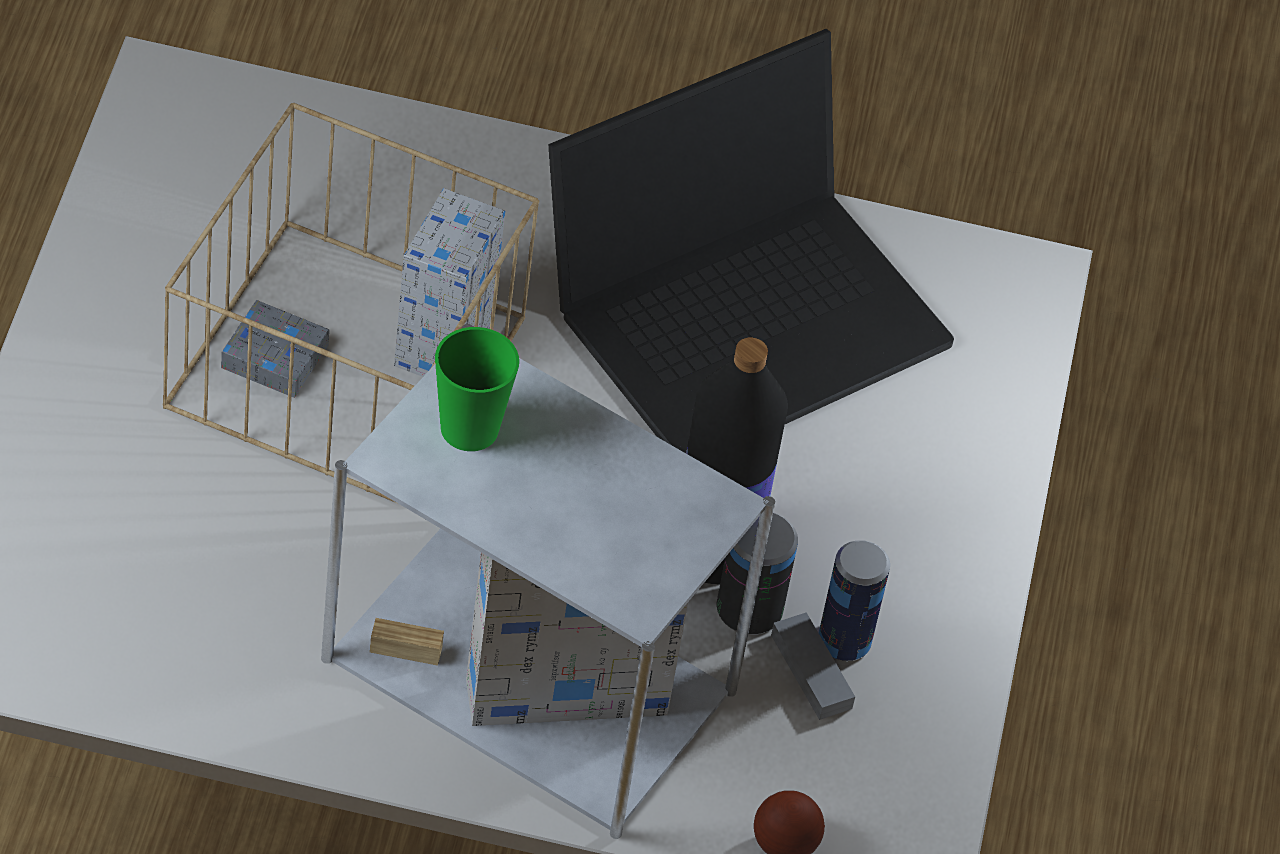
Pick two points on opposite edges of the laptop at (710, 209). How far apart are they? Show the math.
Physical size ≈ 35.3 cm
Endpoints: (664, 96), (797, 417)
Size in the image = √((797 - 664)² + (417 - 96)²) = 347 px
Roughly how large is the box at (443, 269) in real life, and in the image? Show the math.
Physical size ≈ 18.2 cm
Endpoints: (395, 351), (482, 203)
Size in the image = √((482 - 395)² + (351 - 203)²) = 172 px
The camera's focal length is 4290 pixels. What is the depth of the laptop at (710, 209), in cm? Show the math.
Distance from the camera = focal length · physical size / size in the image = 4290 · 35.3 / 347 = 436.4 cm
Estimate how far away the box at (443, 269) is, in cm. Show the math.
Distance from the camera = focal length · physical size / size in the image = 4290 · 18.2 / 172 = 453.9 cm
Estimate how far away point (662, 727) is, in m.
4.11
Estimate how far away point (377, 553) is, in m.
4.21
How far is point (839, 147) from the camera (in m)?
5.84
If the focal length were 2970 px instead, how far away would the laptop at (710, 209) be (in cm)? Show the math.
Distance from the camera = focal length · physical size / size in the image = 2970 · 35.3 / 347 = 302.1 cm
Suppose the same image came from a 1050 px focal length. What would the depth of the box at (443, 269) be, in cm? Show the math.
Distance from the camera = focal length · physical size / size in the image = 1050 · 18.2 / 172 = 111.1 cm
